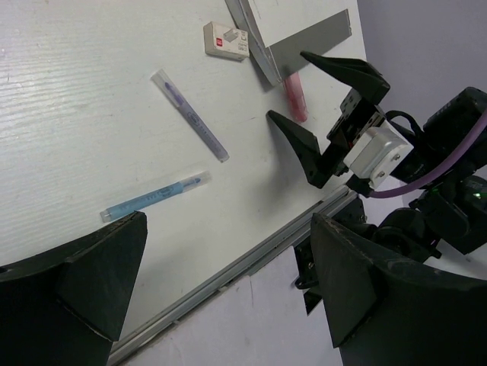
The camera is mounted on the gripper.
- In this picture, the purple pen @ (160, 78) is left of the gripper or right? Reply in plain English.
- Easy: left.
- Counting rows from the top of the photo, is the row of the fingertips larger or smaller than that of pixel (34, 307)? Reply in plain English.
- The row number is smaller for the fingertips.
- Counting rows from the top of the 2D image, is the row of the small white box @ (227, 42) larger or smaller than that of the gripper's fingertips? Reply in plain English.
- The row number is smaller for the small white box @ (227, 42).
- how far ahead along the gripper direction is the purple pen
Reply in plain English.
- Something like 18.7 cm.
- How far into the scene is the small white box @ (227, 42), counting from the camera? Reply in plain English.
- Depth: 33.8 cm.
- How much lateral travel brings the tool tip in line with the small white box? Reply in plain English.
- I'd say 0.9 cm left.
